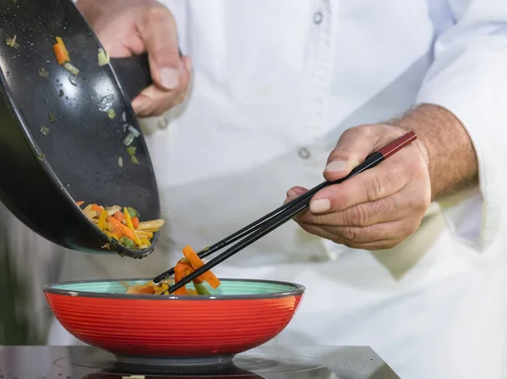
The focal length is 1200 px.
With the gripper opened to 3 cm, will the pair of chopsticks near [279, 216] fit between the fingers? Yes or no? yes
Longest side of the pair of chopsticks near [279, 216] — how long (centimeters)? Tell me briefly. The physical length of the pair of chopsticks near [279, 216] comes to roughly 24.0 cm.
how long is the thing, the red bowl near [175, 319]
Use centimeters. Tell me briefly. In real life, the red bowl near [175, 319] is about 17.0 cm long.
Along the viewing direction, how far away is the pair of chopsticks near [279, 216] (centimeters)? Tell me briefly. The pair of chopsticks near [279, 216] appears at a camera distance of 96.9 cm.
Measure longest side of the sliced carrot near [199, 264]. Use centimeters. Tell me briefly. Measured end to end, the sliced carrot near [199, 264] is approximately 4.1 cm.
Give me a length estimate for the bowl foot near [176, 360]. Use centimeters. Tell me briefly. Measured along its longest side, the bowl foot near [176, 360] is about 8.6 cm.
